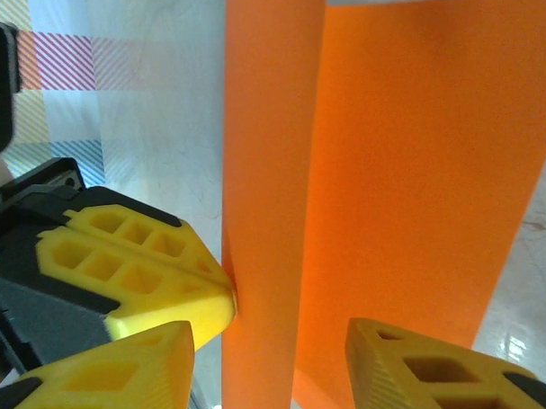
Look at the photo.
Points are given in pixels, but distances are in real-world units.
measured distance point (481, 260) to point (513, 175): 1.0 in
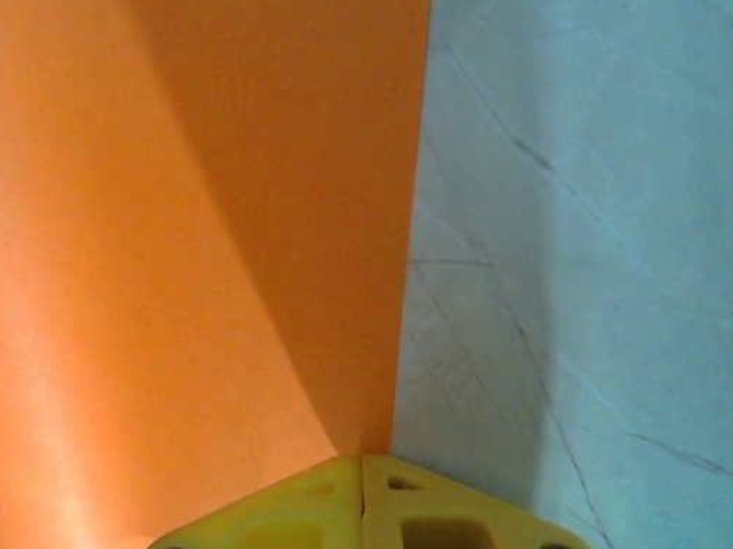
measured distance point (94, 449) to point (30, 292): 1.4 in
